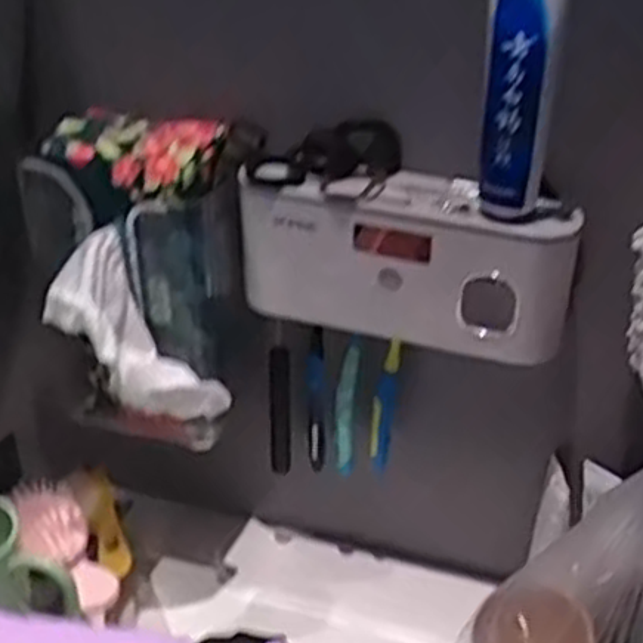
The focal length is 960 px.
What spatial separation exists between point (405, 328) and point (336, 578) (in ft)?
0.833

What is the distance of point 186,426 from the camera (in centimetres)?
67.9

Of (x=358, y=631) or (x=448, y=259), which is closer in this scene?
(x=448, y=259)

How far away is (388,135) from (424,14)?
0.090m

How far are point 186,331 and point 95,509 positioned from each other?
0.612 ft

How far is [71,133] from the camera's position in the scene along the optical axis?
0.625 metres

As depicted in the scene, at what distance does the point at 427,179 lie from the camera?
0.613 m

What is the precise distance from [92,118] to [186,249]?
0.351ft

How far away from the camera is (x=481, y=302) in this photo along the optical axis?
0.585 metres

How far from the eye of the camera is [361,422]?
0.706m

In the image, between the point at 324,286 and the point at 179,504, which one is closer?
the point at 324,286

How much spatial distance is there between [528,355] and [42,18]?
399 millimetres

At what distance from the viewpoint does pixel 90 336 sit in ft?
1.901

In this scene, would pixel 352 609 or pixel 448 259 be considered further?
pixel 352 609

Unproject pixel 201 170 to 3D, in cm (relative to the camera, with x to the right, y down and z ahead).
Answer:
(-7.2, -9.2, 59.6)

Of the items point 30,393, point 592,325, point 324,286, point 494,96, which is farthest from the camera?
point 30,393

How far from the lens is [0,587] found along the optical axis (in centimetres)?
62.1

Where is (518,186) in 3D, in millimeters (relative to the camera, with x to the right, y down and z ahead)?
(112, -77, 543)

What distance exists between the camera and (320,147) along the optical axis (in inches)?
24.93

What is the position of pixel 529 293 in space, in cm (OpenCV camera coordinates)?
(12.6, -1.7, 57.3)

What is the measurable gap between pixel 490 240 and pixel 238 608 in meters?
0.363

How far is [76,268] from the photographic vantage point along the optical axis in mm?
589

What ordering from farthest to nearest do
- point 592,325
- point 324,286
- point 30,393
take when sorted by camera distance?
point 30,393, point 592,325, point 324,286
